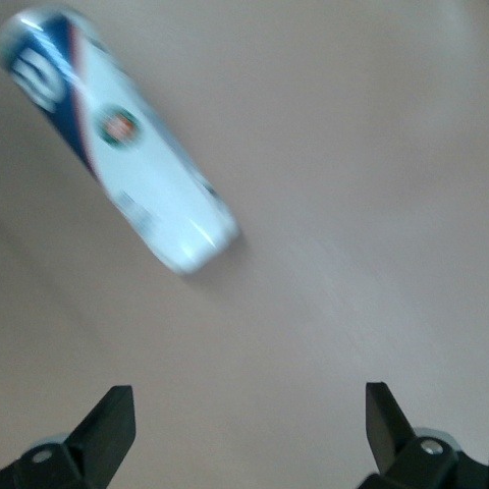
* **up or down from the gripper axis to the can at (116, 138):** up
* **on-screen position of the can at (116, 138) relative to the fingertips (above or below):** above
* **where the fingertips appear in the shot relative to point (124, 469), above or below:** above
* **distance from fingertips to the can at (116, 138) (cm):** 21.7
